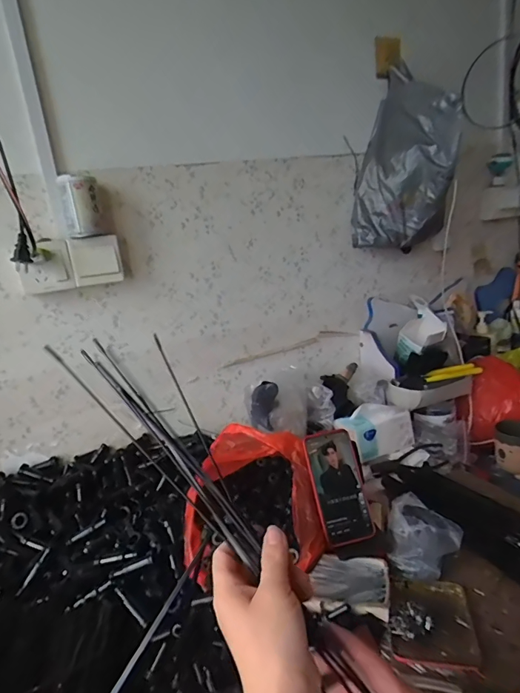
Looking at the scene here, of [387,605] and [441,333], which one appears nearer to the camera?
[387,605]

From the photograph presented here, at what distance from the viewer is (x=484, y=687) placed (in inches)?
17.86

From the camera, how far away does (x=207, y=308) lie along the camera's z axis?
0.910 metres

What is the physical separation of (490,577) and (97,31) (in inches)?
57.00

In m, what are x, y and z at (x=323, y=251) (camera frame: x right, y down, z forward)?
(0.150, -0.226, 0.979)

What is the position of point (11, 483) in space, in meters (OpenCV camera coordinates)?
(-0.469, 0.258, 0.778)

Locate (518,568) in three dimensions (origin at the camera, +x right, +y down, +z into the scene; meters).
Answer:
(0.365, 0.314, 0.581)

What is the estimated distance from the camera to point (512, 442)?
87.4cm

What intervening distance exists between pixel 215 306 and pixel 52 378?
360 mm

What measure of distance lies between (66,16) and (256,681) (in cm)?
144.2

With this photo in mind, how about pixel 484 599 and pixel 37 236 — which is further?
pixel 37 236

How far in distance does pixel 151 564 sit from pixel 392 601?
13.17 inches

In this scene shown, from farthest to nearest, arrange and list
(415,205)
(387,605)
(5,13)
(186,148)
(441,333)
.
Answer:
(186,148) → (441,333) → (415,205) → (5,13) → (387,605)

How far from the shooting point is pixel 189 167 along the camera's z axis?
0.836 metres

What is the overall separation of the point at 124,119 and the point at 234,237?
2.000 feet

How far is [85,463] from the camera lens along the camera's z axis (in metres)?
0.822

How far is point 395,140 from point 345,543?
0.846 metres

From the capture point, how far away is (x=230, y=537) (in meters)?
0.337

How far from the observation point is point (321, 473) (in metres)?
0.636

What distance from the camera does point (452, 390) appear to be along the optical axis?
0.944 meters

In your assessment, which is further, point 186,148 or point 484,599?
point 186,148

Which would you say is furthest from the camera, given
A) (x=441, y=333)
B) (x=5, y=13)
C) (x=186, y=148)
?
(x=186, y=148)

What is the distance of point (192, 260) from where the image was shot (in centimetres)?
87.7
